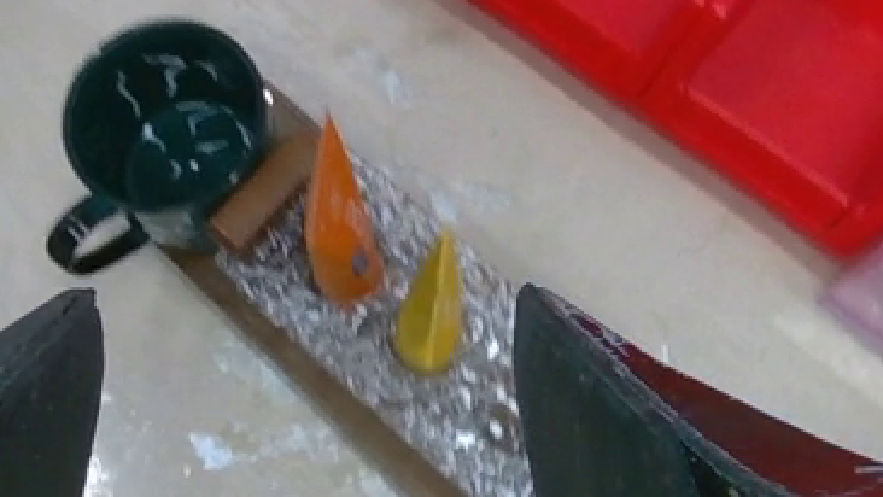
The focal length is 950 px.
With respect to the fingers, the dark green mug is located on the left.
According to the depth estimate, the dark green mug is 47.8 cm from the camera.
